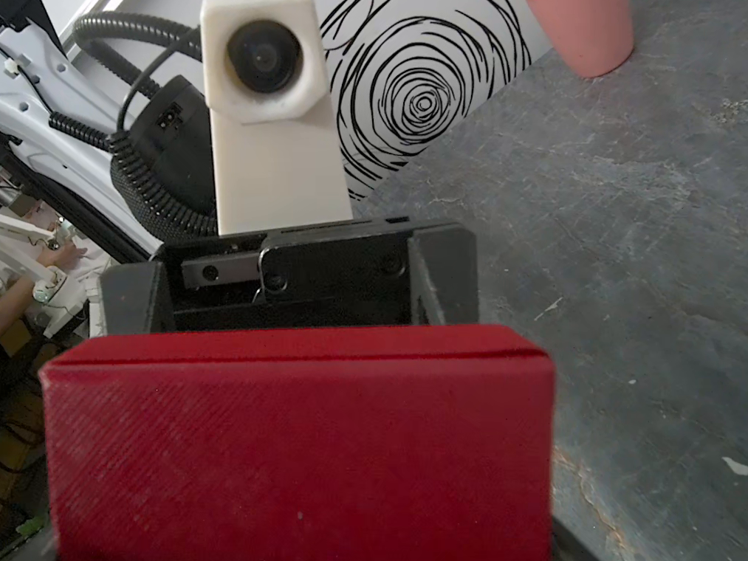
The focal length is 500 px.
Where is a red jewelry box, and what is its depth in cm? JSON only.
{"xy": [303, 486], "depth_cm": 7.7}
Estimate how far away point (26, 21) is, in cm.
32.5
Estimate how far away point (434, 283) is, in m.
0.141
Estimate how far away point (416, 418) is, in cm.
7.6
